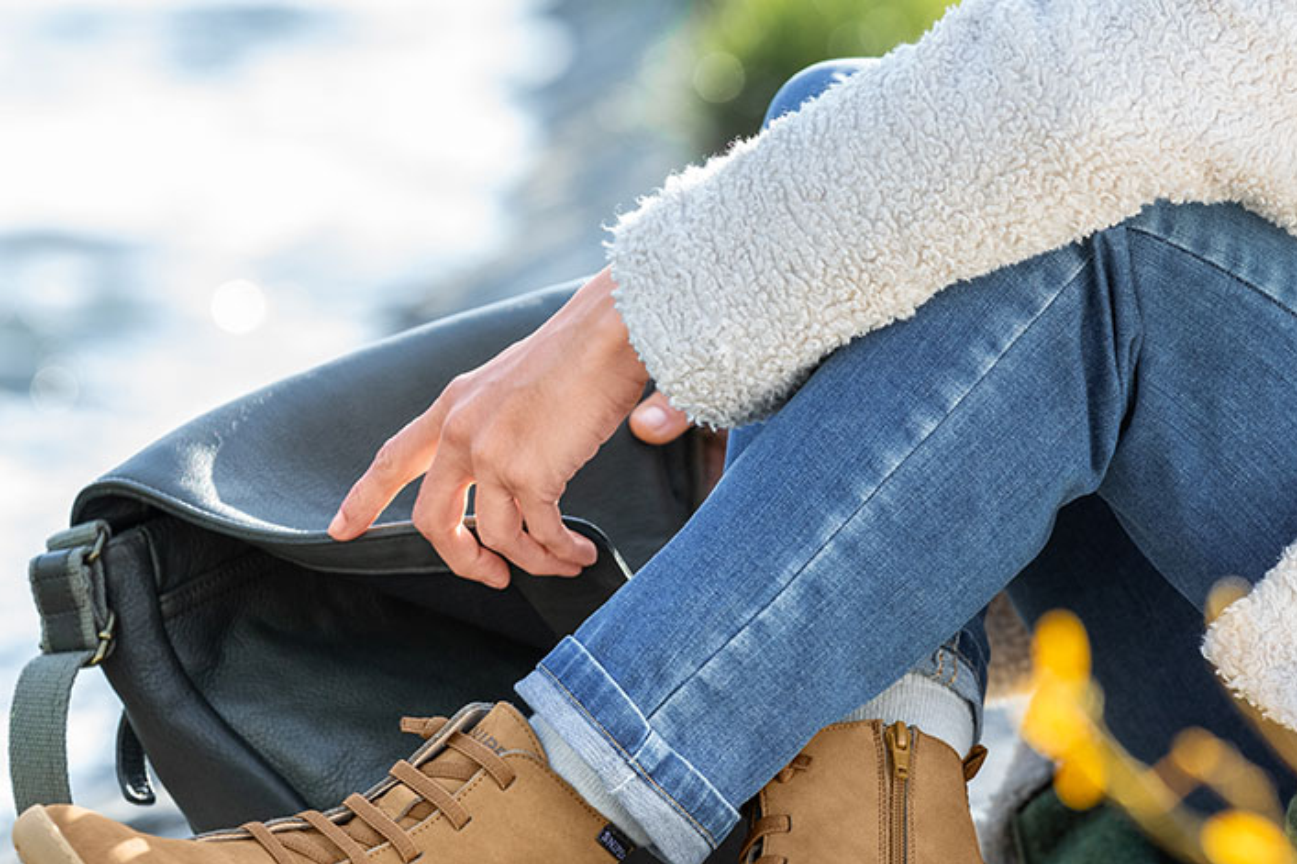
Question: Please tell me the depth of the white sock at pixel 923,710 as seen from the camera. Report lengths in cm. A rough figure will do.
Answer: 130 cm.

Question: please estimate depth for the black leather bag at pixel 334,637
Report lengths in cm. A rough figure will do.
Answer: 142 cm.

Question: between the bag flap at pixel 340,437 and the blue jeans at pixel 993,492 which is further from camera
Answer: The bag flap.

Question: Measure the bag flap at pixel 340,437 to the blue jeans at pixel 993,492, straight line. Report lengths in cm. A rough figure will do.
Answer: 38 cm.

